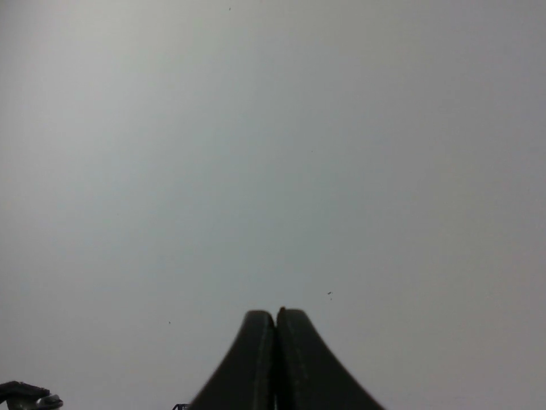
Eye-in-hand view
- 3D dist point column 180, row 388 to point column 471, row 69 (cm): 56.2
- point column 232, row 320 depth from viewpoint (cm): 69.8
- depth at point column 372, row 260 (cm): 61.9
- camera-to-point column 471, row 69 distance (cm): 58.4
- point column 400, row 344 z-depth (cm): 60.1
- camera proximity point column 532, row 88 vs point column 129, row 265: point column 532, row 88
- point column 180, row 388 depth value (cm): 73.1
